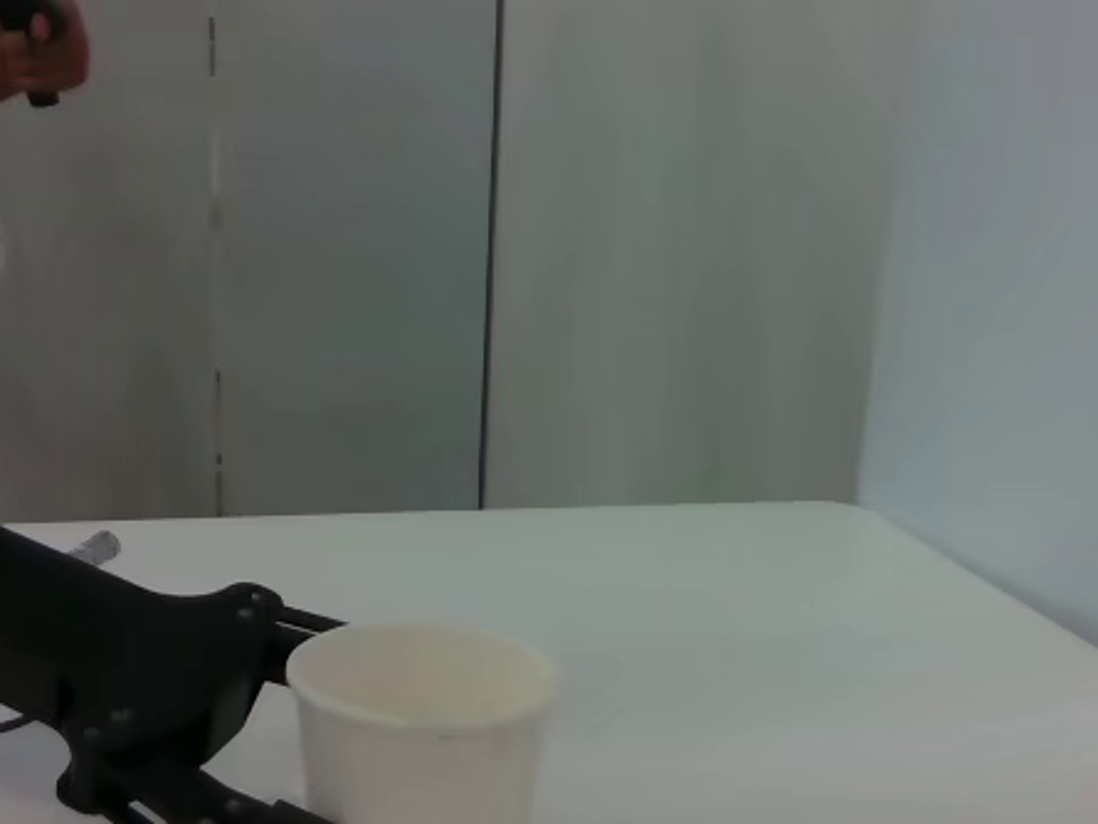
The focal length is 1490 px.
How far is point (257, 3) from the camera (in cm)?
177.3
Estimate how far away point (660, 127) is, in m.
1.516
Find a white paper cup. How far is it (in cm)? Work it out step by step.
Pixel: (403, 785)
Opposite edges: (309, 803), (531, 803)
Size in the image = 531 - 309 = 222 px
Actual size ≈ 5.9 cm
Distance from the camera = focal length · actual size / size in the image = 1490 · 5.9 / 222 = 39.6 cm
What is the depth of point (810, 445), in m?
1.302
